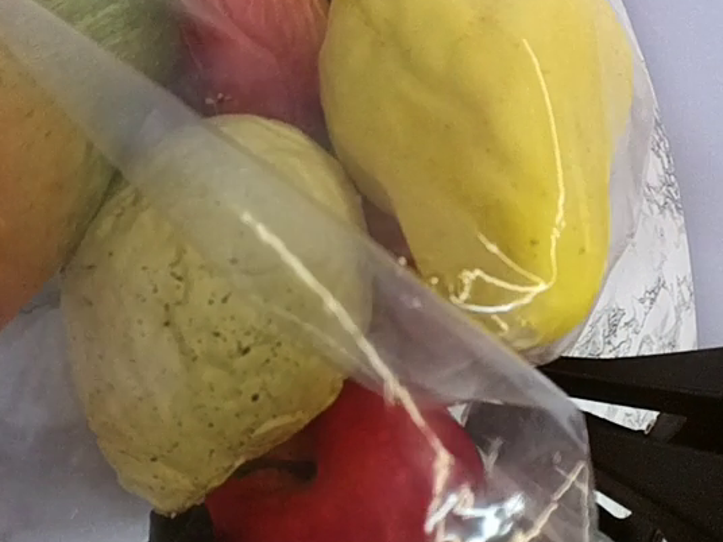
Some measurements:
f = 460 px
Which is closest to the camera between the point at column 89, row 246 and the point at column 19, row 364?
=> The point at column 89, row 246
From the viewpoint of this shot, is the point at column 252, row 446 under 200 mm away? Return a boolean.
=> True
If you measured straight from the point at column 676, row 473 to the point at column 158, row 364 with a ruler, what would you get, in mm?
=> Roughly 109 mm
depth from camera for the point at column 676, row 473
Report lengths in mm.
=> Roughly 79 mm
